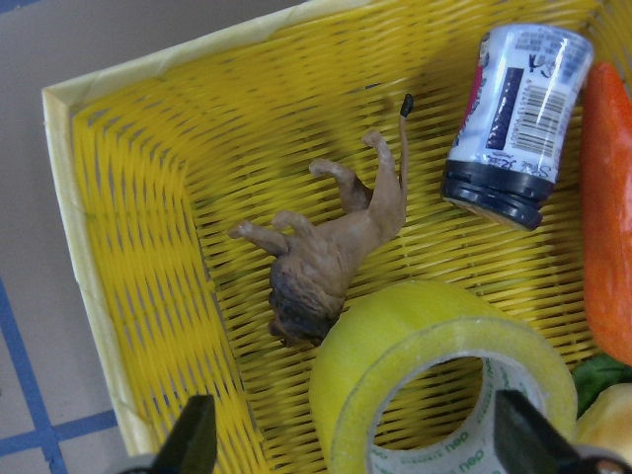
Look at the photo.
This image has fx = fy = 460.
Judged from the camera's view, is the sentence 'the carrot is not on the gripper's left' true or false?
true
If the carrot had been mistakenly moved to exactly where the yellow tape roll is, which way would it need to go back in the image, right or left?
right
